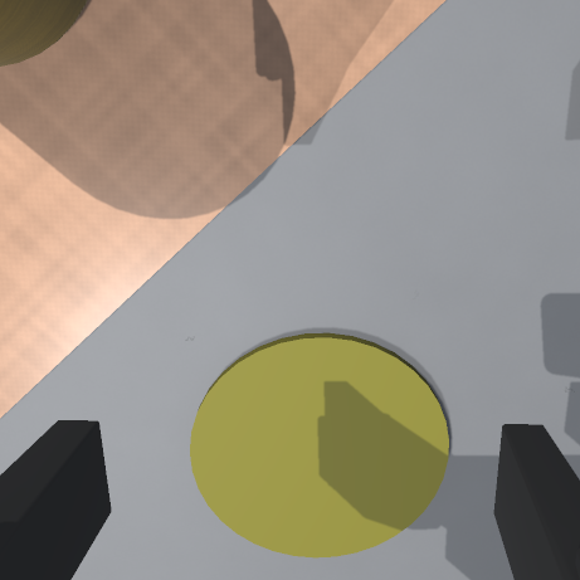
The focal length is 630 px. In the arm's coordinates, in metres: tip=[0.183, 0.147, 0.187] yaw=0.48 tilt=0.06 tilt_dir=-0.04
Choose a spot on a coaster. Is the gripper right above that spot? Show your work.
Coaster: pixel (318, 446)
Where the gripper would land: (314, 284)
Offset right in the picture ≈ 0.002 m
Offset up in the picture ≈ -0.060 m
Picture right, in the arm's axes = (cos(yaw), sin(yaw)) = (cos(0.48), sin(0.48)) = (0.887, 0.462)
Picture up, in the arm's axes = (-sin(yaw), cos(yaw)) = (-0.462, 0.887)
Move = offset right × picture right + offset up × picture up = 0.002 × (0.887, 0.462) + (-0.060) × (-0.462, 0.887) = (0.029, -0.052) m
Target = tip + move = (0.183, 0.147) + (0.029, -0.052) = (0.212, 0.095) m
Distance to move = √(0.029² + (-0.052)²) = 0.060 m
Lined up (within 0.02 m)? 0.060 ≥ 0.02, so no
